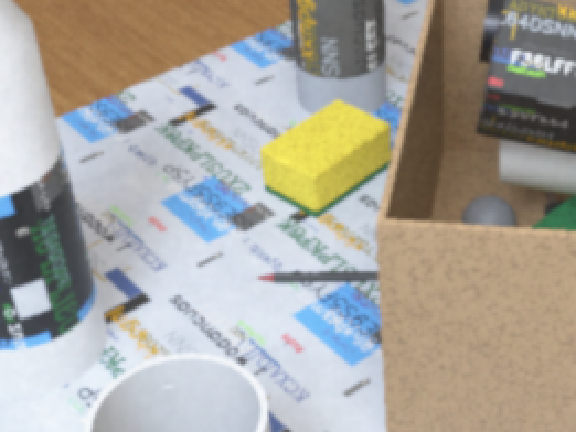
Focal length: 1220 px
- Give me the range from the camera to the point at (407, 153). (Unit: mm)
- Around 718 mm.
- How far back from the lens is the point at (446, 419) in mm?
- Around 723 mm.
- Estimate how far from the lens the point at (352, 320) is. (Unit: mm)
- Around 826 mm.
